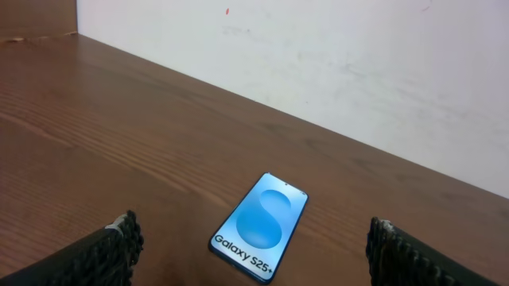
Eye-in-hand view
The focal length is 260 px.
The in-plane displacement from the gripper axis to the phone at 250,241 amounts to 7 mm to the left and 147 mm down.
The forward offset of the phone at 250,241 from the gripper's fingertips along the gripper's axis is 135 mm.
